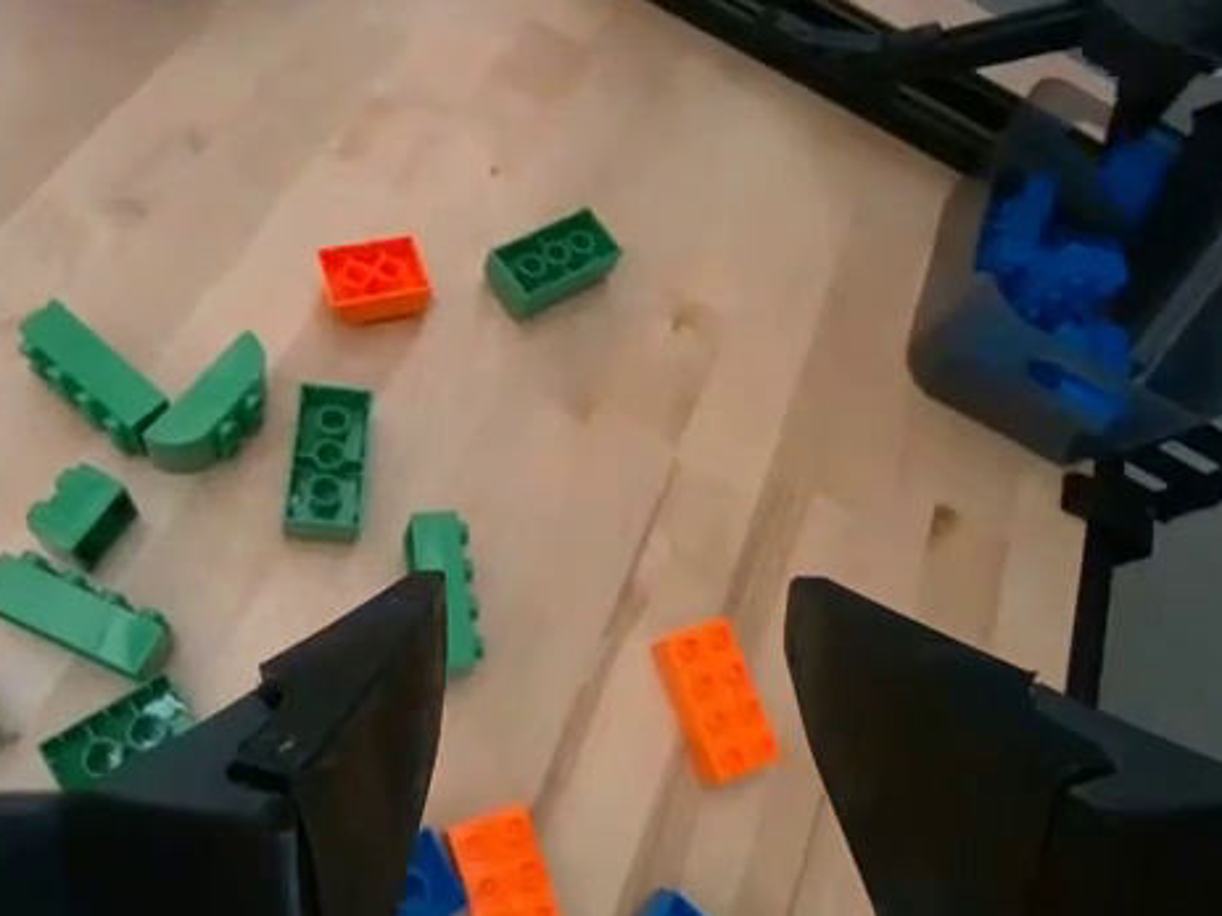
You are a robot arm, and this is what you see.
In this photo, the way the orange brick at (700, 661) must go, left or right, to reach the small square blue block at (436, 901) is left.
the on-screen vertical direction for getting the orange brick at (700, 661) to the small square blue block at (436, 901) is down
